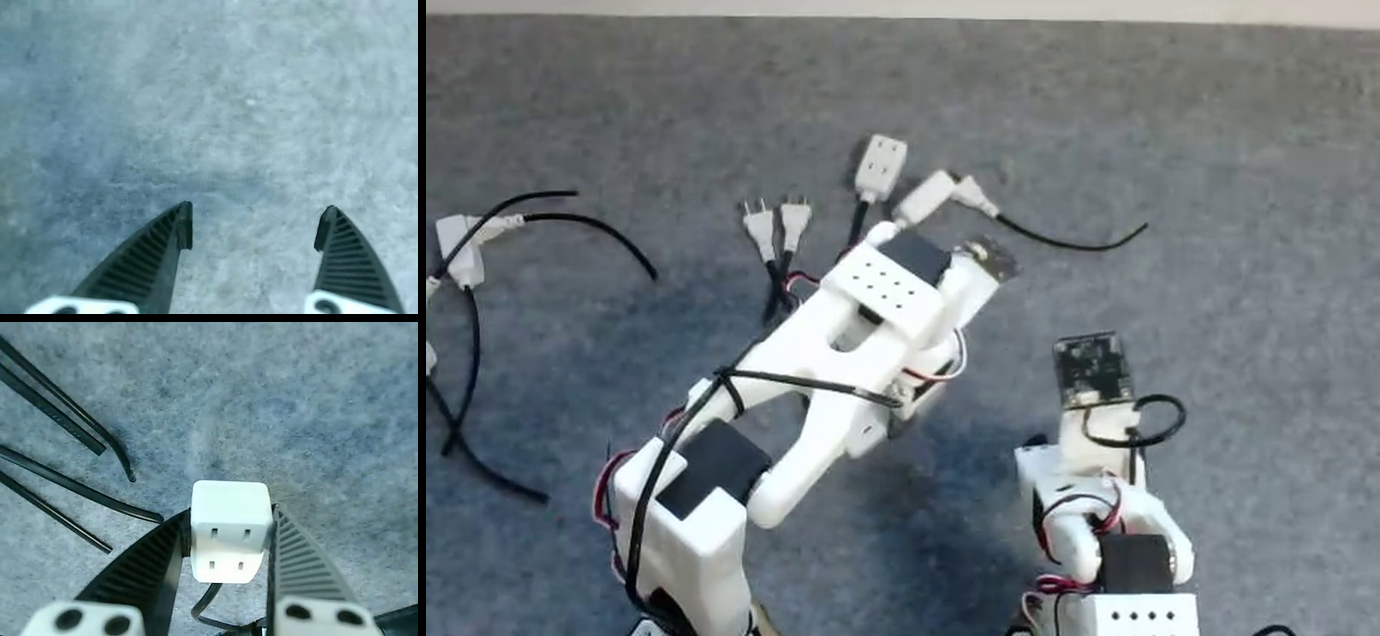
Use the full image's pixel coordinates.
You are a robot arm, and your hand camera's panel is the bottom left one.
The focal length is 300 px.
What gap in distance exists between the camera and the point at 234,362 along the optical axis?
13.5 cm

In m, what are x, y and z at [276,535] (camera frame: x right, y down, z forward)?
(0.028, 0.022, 0.110)

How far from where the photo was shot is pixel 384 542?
0.679 ft

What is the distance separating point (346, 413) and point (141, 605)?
0.133 m

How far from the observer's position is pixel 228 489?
128 millimetres

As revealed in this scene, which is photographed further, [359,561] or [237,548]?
[359,561]

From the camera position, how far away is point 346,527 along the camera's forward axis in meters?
0.197

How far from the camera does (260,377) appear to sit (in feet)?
0.457

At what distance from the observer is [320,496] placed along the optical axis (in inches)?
7.14

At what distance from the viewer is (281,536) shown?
0.356 feet

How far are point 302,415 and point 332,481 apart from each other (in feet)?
0.159

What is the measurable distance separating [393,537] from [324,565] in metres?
0.145

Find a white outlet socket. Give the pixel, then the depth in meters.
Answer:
(230, 502), 0.124 meters

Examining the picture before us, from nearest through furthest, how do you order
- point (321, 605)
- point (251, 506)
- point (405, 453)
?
point (321, 605) → point (251, 506) → point (405, 453)

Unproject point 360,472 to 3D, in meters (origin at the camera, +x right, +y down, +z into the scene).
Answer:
(0.092, -0.001, 0.174)

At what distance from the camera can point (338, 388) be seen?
14.5 cm

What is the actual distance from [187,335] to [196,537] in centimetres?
8.5

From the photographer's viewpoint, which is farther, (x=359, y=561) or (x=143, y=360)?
(x=359, y=561)

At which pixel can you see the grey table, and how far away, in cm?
(313,407), 14.9 cm
